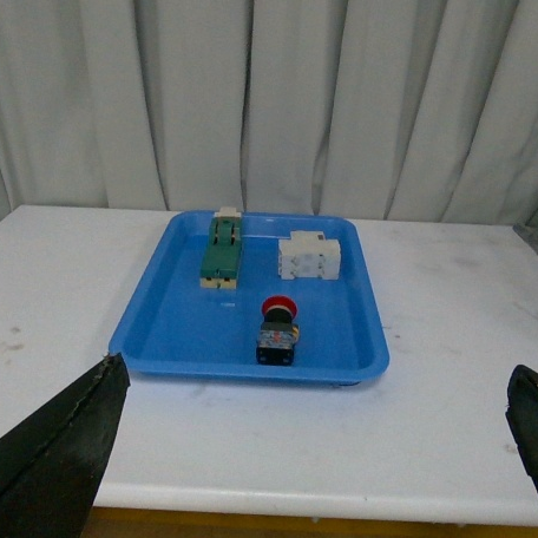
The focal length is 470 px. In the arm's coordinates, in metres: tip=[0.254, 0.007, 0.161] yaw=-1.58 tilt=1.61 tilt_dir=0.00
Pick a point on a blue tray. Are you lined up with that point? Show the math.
Blue tray: pixel (175, 332)
Where the gripper would land if lowered vertically: below the image
Error right in the image ≈ -0.101 m
Error up in the image ≈ 0.334 m
Image right, in the arm's axes = (cos(yaw), sin(yaw)) = (cos(-1.58), sin(-1.58)) = (-0.009, -1.000)
Image up, in the arm's axes = (-sin(yaw), cos(yaw)) = (1.000, -0.009)
Move = error right · image right + error up · image up = -0.101 · (-0.009, -1.000) + 0.334 · (1.000, -0.009) = (0.335, 0.098) m
New position = tip + move = (0.254, 0.007) + (0.335, 0.098) = (0.589, 0.105) m
Distance to move = √(0.335² + 0.098²) = 0.349 m
Lined up (within 0.02 m)? 0.349 ≥ 0.02, so no
